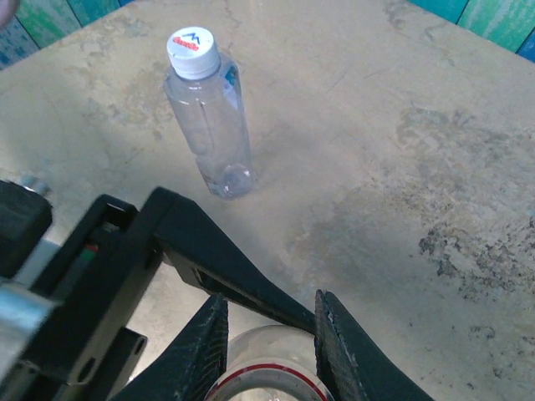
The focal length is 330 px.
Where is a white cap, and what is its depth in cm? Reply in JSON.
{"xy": [192, 48], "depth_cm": 20.9}
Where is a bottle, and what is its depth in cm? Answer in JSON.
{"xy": [201, 85], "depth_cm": 22.6}
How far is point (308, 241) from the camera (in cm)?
33.5
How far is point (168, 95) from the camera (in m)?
0.23
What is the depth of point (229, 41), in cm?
48.6
